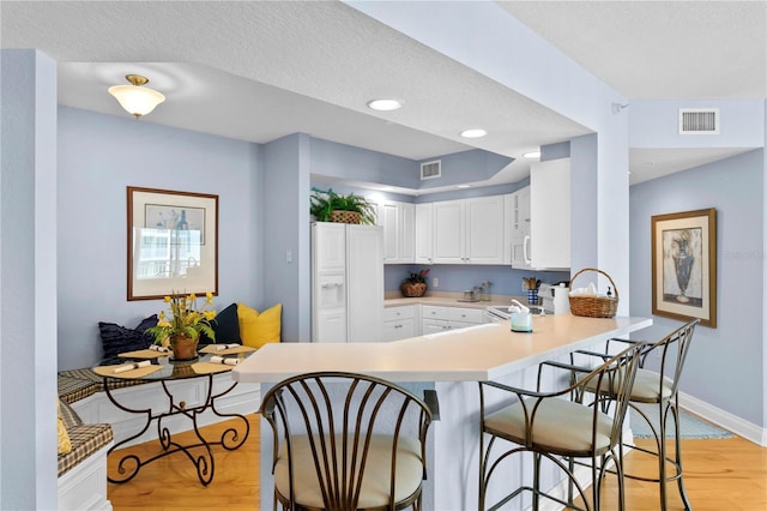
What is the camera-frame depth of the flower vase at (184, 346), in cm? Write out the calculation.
Edges: (170, 346), (198, 346)
Actual size across the line of sight ≈ 18.7 cm
Apparent size = 198 − 170 = 28 px
Focal length ≈ 450 px
Distance from the camera = focal length × actual size ÷ apparent size = 450 × 18.7 ÷ 28 = 300.5 cm
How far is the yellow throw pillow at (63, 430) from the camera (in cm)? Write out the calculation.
Edges: (58, 398), (59, 454)
Actual size across the line of sight ≈ 26.4 cm
Apparent size = √((59 − 58)² + (454 − 398)²) = 56 px
Distance from the camera = focal length × actual size ÷ apparent size = 450 × 26.4 ÷ 56 = 212.1 cm
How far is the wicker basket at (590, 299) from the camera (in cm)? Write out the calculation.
Edges: (568, 295), (619, 295)
Actual size across the line of sight ≈ 30.4 cm
Apparent size = 619 − 568 = 51 px
Distance from the camera = focal length × actual size ÷ apparent size = 450 × 30.4 ÷ 51 = 268.2 cm
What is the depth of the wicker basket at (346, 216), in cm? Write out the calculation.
Edges: (330, 215), (361, 218)
Actual size across the line of sight ≈ 32.3 cm
Apparent size = √((361 − 330)² + (218 − 215)²) = 31 px
Distance from the camera = focal length × actual size ÷ apparent size = 450 × 32.3 ÷ 31 = 468.9 cm
